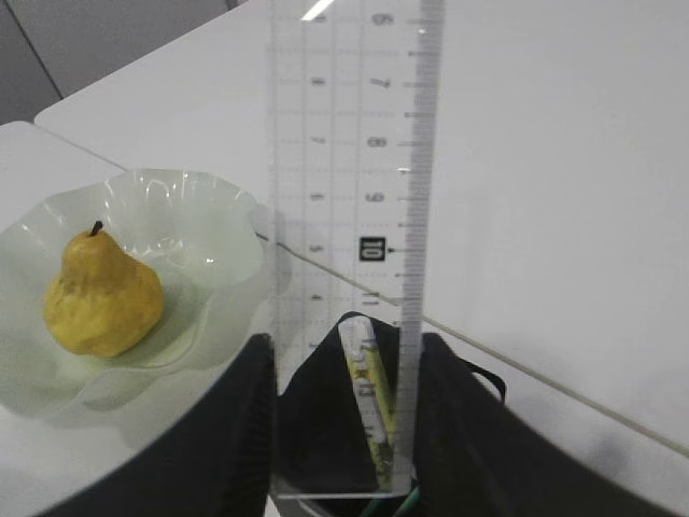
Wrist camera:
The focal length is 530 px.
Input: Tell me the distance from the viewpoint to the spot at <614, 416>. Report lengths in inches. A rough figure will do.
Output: 11 in
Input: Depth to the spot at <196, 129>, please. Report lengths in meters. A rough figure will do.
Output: 0.60 m
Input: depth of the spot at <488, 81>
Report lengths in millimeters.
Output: 568 mm
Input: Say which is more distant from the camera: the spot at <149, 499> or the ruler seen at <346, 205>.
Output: the ruler seen at <346, 205>
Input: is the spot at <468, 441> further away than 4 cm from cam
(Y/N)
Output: Y
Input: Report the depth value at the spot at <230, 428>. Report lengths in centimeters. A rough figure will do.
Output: 8 cm
